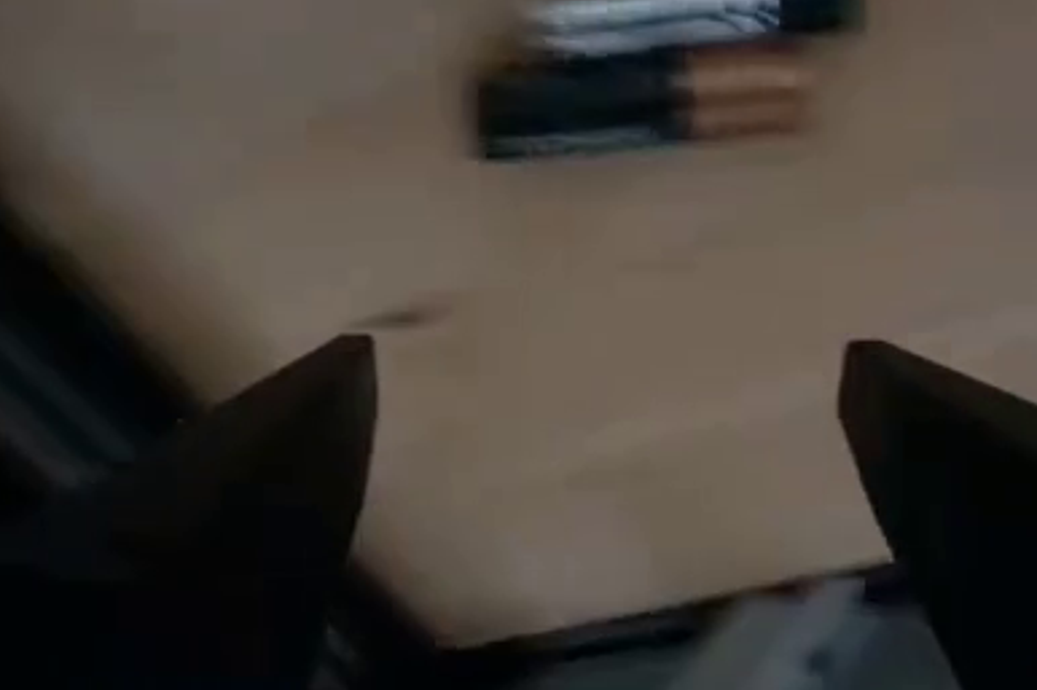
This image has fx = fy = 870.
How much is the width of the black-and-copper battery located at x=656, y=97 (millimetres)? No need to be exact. Close to 14 mm.
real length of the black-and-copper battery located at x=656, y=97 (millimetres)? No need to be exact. 51 mm.
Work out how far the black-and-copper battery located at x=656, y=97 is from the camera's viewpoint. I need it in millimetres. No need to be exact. The camera is 131 mm from the black-and-copper battery located at x=656, y=97.
